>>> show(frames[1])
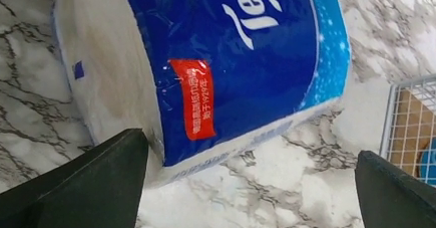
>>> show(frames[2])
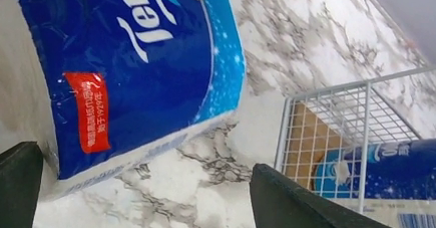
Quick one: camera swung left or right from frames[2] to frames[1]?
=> left
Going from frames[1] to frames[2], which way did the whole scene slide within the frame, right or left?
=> left
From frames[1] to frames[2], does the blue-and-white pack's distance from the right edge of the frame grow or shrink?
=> grow
